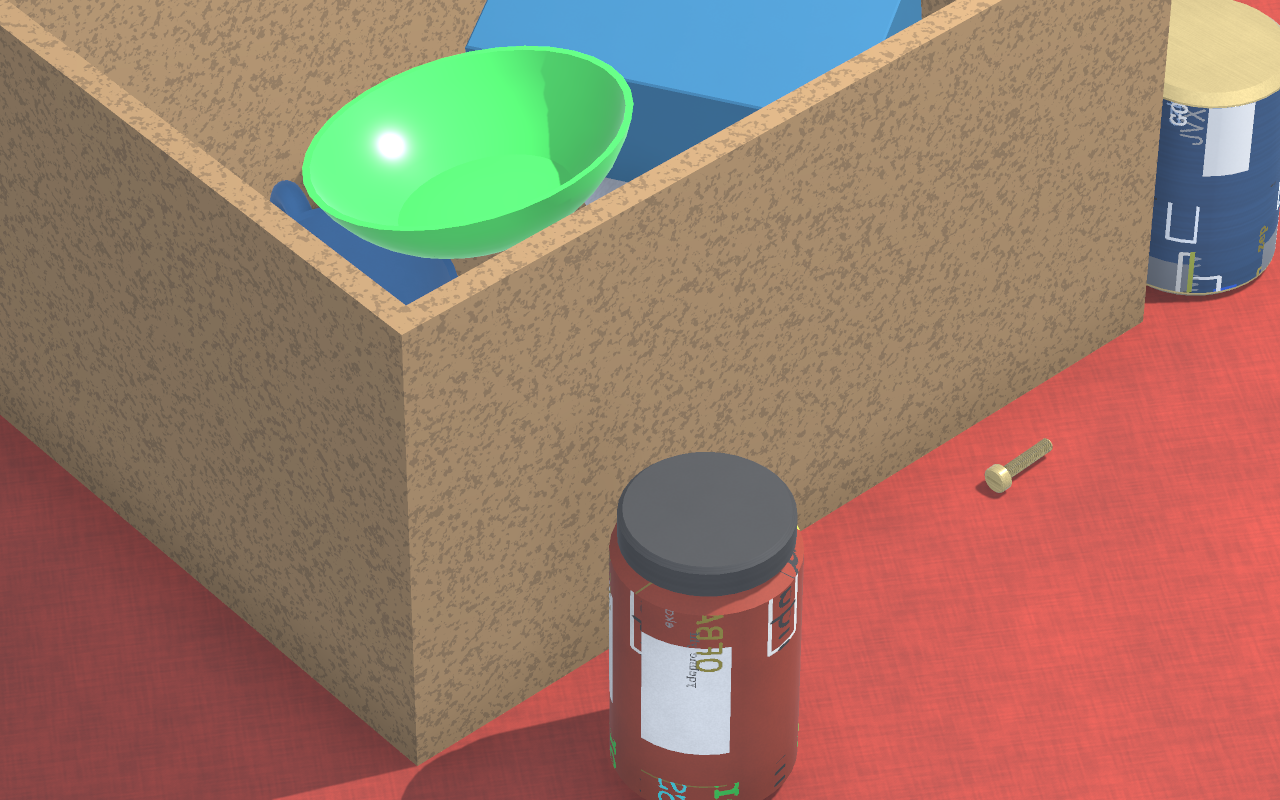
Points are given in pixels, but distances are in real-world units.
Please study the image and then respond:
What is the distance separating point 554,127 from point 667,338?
4.64 inches

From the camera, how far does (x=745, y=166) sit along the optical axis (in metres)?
1.95

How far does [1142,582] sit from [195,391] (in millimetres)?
389

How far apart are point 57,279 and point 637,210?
0.885ft

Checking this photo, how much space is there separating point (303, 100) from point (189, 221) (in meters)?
0.27

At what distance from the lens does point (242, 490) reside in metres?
2.01

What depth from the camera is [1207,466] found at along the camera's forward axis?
2.13 meters

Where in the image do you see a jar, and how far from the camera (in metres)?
[705, 630], 1.909 metres

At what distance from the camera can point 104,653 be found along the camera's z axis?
80.59 inches

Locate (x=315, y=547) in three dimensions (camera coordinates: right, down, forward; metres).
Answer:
(-0.124, 0.056, 1.984)

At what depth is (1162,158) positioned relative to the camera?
2.16 meters

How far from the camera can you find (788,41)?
207.5cm

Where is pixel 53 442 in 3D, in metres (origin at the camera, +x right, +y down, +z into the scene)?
(-0.241, 0.017, 2.125)

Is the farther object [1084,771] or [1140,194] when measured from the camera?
[1140,194]

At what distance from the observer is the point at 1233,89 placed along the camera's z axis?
2141mm

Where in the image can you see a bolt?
(1005, 473)

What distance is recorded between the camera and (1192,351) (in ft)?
7.17

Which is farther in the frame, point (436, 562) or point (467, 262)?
point (467, 262)
